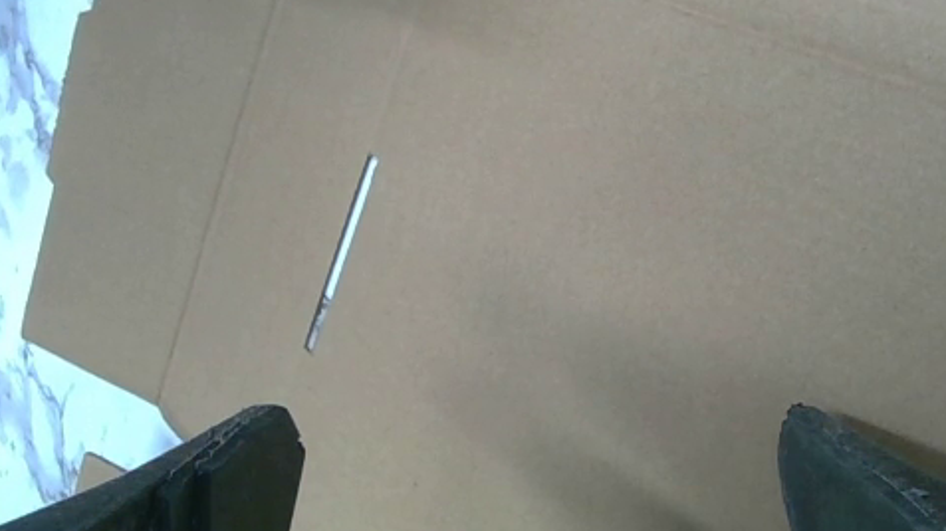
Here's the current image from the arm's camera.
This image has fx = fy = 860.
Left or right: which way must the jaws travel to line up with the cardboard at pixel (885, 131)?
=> Right
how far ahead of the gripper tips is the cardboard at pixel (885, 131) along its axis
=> 3.7 cm
